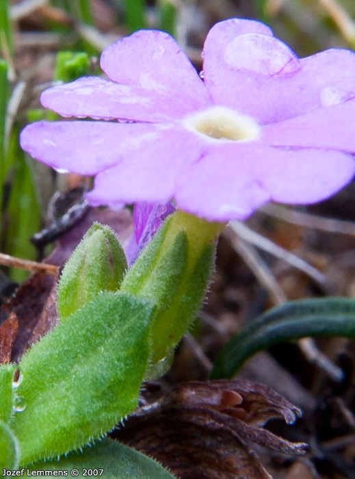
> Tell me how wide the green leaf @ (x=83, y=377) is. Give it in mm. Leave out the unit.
6
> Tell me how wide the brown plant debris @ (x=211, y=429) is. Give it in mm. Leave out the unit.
6
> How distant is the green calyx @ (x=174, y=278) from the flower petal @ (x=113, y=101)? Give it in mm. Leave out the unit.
10
